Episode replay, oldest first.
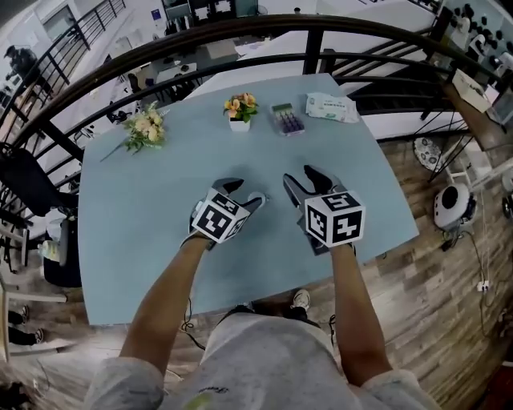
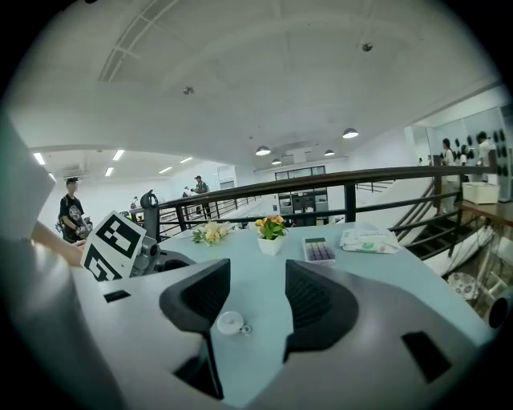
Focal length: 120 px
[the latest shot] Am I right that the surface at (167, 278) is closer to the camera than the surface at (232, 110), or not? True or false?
True
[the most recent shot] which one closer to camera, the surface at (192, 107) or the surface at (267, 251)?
The surface at (267, 251)
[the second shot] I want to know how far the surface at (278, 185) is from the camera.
0.72 metres
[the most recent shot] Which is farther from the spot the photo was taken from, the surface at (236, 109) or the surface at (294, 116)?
The surface at (294, 116)
